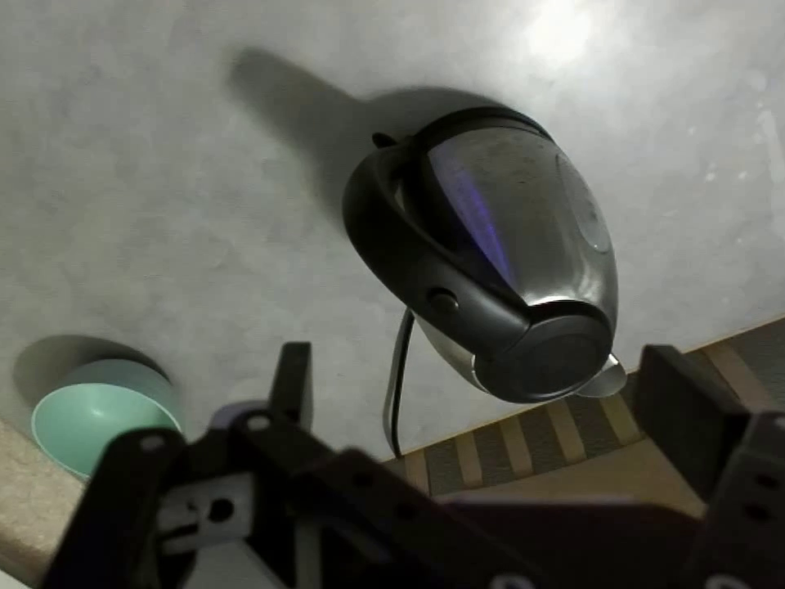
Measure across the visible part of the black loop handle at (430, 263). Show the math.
True size ≈ 14.1 cm
Opposite edges: (358, 166), (497, 354)
Apparent size = √((497 - 358)² + (354 - 166)²) = 234 px
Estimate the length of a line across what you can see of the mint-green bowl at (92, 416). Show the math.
True size ≈ 14.4 cm
Opposite edges: (38, 445), (167, 378)
Apparent size = √((167 - 38)² + (445 - 378)²) = 145 px
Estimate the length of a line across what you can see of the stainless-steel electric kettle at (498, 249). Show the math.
True size ≈ 24.5 cm
Opposite edges: (406, 137), (615, 391)
Apparent size = √((615 - 406)² + (391 - 137)²) = 329 px
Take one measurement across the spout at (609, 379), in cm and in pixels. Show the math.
True size ≈ 3.3 cm
Opposite edges: (592, 398), (622, 365)
Apparent size = √((622 - 592)² + (398 - 365)²) = 45 px
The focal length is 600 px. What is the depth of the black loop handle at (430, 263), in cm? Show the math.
Depth = focal length · true size / apparent size = 600 · 14.1 / 234 = 36.2 cm
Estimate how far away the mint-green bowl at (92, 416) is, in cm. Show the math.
Depth = focal length · true size / apparent size = 600 · 14.4 / 145 = 59.6 cm
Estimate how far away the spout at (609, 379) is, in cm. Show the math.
Depth = focal length · true size / apparent size = 600 · 3.3 / 45 = 44.0 cm
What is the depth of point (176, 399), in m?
0.644
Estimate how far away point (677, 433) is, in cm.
14.0
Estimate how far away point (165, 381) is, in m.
0.641
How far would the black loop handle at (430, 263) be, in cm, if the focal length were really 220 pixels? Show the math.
Depth = focal length · true size / apparent size = 220 · 14.1 / 234 = 13.3 cm
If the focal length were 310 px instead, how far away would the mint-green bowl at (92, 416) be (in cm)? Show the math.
Depth = focal length · true size / apparent size = 310 · 14.4 / 145 = 30.8 cm
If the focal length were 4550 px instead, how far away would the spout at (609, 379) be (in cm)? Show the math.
Depth = focal length · true size / apparent size = 4550 · 3.3 / 45 = 333.7 cm
